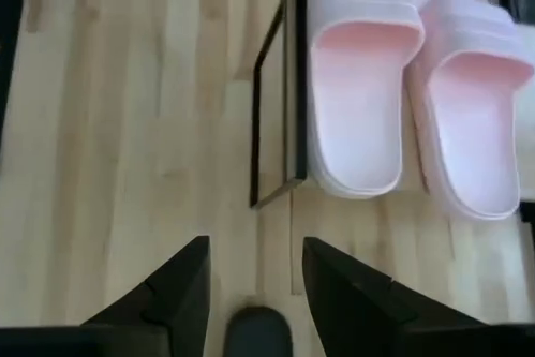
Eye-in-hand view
How far ahead, along the approach direction, is the pink slide located at (x=471, y=70) from the gripper fingers? Report lengths in cm. 22.6 cm.
how much sideways and how much vertical for the gripper to target the pink slide located at (x=471, y=70)
Report lengths in cm. Right 20.0 cm, up 4.9 cm.
